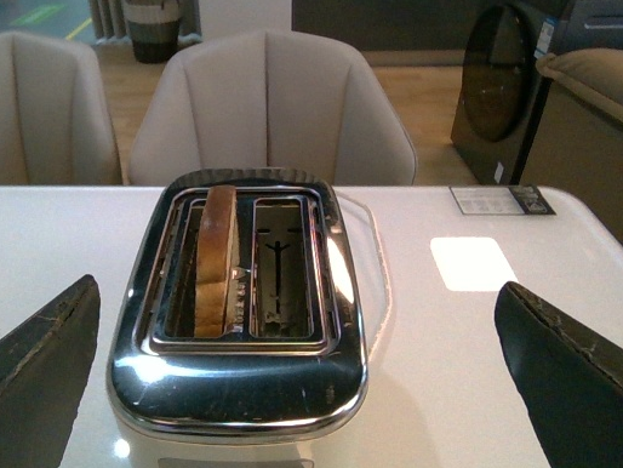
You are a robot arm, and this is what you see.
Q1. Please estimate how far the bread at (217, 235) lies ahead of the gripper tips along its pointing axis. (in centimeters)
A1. 17.9

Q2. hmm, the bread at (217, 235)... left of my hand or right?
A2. left

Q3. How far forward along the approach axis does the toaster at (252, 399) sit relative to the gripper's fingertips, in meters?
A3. 0.088

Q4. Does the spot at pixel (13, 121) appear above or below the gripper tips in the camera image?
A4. above

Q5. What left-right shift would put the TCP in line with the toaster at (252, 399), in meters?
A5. left: 0.010

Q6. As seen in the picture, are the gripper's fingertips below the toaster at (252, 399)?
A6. no

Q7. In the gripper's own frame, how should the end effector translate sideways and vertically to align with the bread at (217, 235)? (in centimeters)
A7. left: 3.4 / down: 11.4

